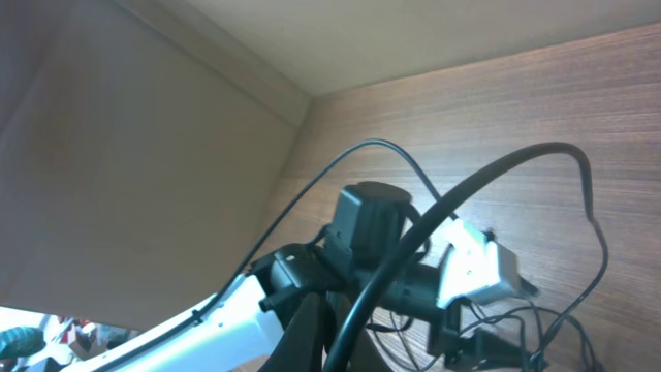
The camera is 49.3 cm above the work surface.
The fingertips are 42.4 cm off the work surface.
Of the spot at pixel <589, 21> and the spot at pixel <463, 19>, the spot at pixel <463, 19> is higher.
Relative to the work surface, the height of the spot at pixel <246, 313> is 33.7 cm.
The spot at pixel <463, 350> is 18.2 cm above the work surface.
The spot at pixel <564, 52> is 0.0 cm above the work surface.
